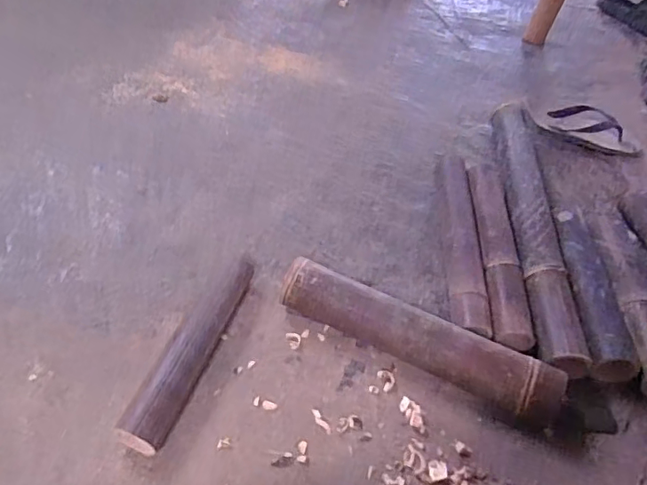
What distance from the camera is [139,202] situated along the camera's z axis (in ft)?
2.963

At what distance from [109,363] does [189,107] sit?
1.961 feet

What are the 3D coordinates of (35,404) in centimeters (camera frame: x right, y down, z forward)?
(-34.9, 19.6, 64.2)

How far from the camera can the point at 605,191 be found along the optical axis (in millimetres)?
1006

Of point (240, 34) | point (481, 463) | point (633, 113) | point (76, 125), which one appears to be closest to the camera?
point (481, 463)

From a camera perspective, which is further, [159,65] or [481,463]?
[159,65]

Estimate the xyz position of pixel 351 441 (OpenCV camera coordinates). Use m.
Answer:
(0.034, 0.240, 0.643)

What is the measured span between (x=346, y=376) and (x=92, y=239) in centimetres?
45.7

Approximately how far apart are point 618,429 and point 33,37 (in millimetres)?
1400

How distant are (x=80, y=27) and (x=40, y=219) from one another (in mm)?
648

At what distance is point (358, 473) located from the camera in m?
0.617

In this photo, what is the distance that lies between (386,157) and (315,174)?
0.147 meters

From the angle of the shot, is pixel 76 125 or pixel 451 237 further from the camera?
pixel 76 125

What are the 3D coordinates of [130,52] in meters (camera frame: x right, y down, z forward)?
(-0.433, -0.425, 1.191)

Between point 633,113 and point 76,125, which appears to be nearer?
point 76,125

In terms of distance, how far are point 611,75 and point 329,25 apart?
2.343ft

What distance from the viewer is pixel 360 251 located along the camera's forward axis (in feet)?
2.822

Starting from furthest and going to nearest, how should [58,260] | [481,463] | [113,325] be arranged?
1. [58,260]
2. [113,325]
3. [481,463]

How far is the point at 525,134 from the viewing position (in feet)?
3.352

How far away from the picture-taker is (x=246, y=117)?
1.095m

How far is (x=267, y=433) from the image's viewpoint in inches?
25.28

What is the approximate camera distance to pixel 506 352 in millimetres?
667

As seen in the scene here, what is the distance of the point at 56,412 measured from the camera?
637mm
